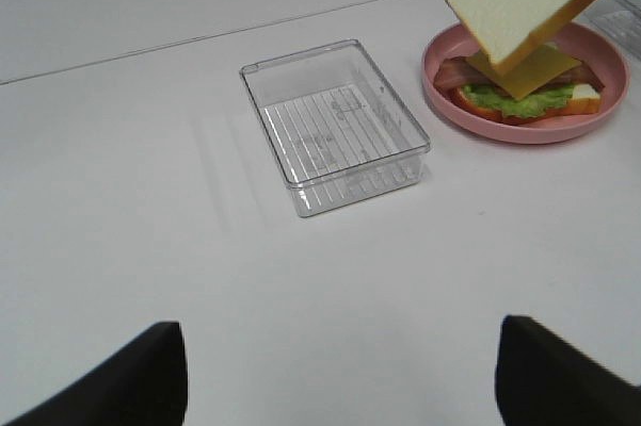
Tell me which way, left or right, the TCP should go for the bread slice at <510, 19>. Right, that's it.
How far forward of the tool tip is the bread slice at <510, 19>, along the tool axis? I'd say 40.5 cm.
